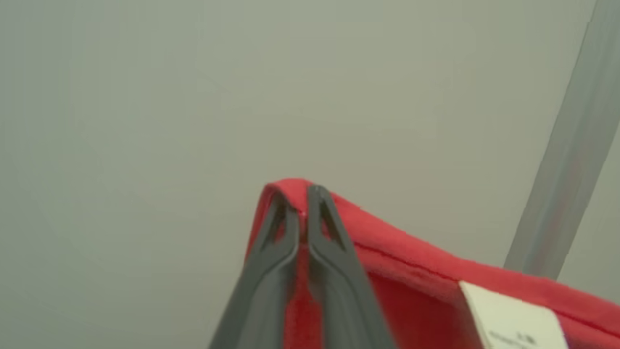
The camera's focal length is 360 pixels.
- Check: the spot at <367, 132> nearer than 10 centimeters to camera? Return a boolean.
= False
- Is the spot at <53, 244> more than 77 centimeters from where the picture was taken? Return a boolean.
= False
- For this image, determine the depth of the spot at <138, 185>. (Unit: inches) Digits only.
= 12.4
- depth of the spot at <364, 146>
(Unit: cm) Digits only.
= 33.2
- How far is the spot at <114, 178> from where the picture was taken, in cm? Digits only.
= 31.1
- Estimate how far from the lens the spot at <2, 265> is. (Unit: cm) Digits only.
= 31.8
